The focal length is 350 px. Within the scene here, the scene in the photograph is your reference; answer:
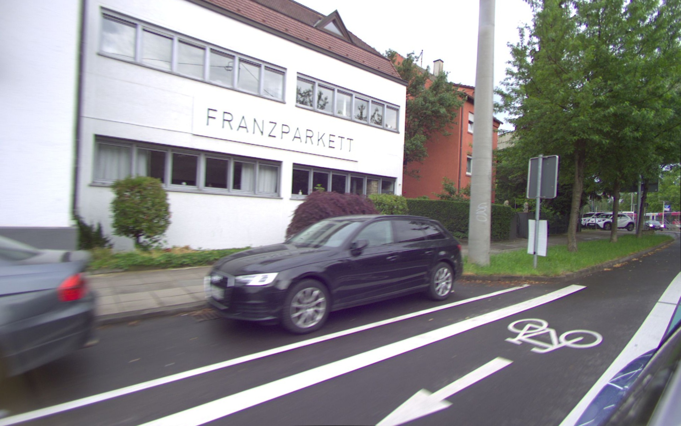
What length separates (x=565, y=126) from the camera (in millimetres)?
10801

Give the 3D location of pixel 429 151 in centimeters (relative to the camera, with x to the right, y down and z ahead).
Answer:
(645, -385, 2427)

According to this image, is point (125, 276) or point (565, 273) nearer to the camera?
point (125, 276)

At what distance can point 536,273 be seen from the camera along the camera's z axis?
8.03 meters

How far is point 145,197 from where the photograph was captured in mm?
9295

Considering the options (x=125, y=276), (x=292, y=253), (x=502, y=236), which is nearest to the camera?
(x=292, y=253)

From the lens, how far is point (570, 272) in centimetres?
811

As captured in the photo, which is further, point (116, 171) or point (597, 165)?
point (597, 165)

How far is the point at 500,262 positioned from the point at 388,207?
647 centimetres

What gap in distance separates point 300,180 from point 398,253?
16.8m

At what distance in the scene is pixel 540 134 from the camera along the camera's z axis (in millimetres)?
11644

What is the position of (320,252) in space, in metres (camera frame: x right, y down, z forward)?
(-0.21, 0.55, 4.63)

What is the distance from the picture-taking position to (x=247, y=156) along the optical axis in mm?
14146

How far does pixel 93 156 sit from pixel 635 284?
14.8 m

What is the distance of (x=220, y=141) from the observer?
13399mm

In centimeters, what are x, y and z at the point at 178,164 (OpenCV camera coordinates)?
(-813, -221, 1823)

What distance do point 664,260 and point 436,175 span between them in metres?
13.7

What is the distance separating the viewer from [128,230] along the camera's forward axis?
9.58 m

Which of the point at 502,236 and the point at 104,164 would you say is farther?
the point at 502,236

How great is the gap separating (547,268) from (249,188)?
36.1 ft

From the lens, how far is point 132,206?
9073mm

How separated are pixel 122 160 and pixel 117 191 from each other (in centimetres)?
124

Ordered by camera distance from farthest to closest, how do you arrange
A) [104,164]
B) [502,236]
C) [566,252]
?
1. [502,236]
2. [104,164]
3. [566,252]
